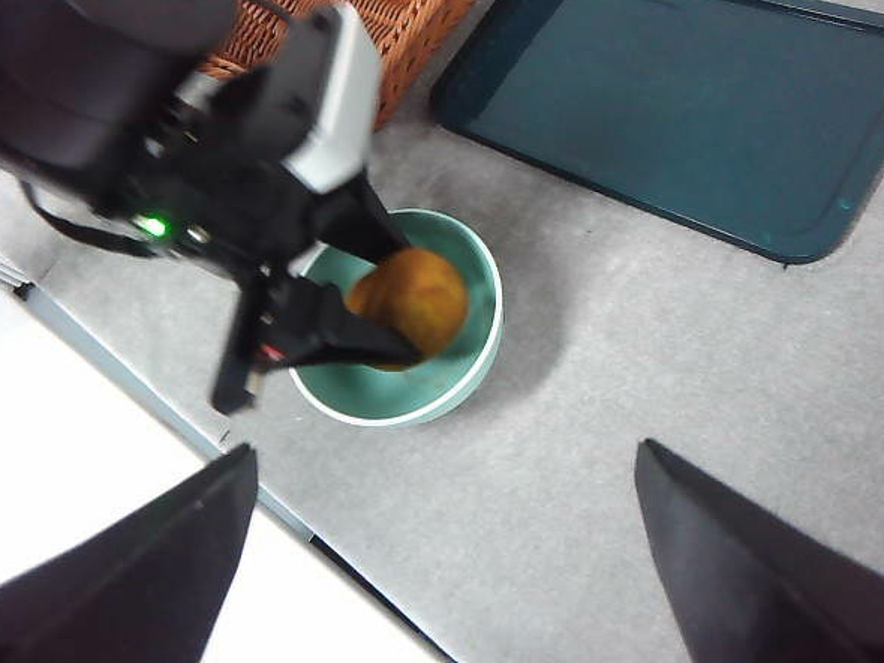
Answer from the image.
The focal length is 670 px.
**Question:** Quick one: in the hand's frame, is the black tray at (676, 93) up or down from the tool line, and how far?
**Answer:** up: 41 millimetres

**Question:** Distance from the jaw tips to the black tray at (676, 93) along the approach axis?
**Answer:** 320 millimetres

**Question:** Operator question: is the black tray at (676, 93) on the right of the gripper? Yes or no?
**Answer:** yes

